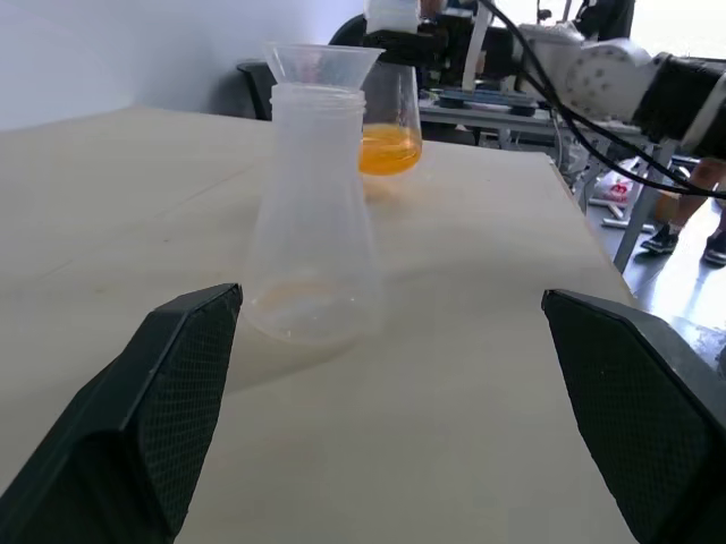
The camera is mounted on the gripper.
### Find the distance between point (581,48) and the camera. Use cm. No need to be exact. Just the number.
35

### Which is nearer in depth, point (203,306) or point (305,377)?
point (203,306)

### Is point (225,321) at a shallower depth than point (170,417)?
no

